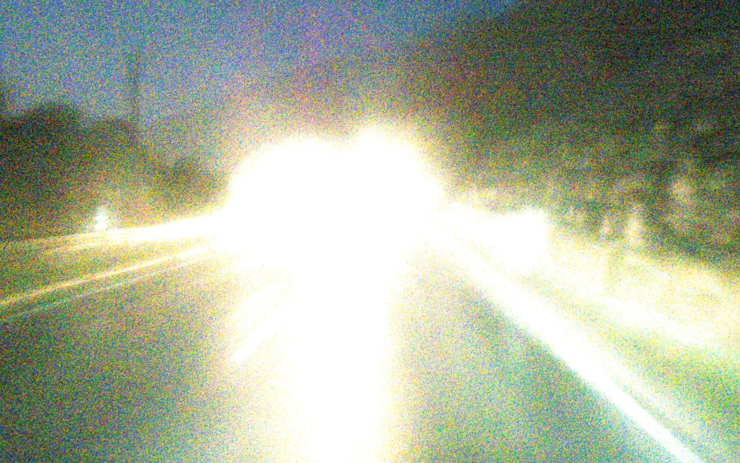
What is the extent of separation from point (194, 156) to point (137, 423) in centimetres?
2604

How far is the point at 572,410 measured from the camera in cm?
614

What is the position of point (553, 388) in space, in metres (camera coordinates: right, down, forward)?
(1.51, 1.23, 6.86)

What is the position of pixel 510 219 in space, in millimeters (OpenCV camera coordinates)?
(2943, -238, 17435)

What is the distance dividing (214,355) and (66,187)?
9191 millimetres

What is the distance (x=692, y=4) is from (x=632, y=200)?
41.6ft

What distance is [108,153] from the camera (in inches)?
753

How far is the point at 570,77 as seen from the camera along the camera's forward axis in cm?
3315

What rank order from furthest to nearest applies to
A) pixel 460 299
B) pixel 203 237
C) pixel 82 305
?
pixel 203 237, pixel 460 299, pixel 82 305

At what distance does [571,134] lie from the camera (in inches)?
642

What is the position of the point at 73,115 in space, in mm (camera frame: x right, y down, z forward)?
(-5836, -2192, 16931)

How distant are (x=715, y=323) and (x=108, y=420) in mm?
5404

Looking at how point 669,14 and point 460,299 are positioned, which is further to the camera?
point 669,14

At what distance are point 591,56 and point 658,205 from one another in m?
18.2

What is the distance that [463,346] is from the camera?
353 inches

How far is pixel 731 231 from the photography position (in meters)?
7.74

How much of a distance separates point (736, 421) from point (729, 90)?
406 centimetres

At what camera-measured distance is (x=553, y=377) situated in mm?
7420

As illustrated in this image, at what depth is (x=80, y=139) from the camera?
1752cm

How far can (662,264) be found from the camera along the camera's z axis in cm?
956

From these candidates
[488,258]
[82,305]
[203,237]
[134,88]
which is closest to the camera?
[82,305]

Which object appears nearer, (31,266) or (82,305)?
(82,305)

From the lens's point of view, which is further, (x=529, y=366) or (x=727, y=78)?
(x=727, y=78)
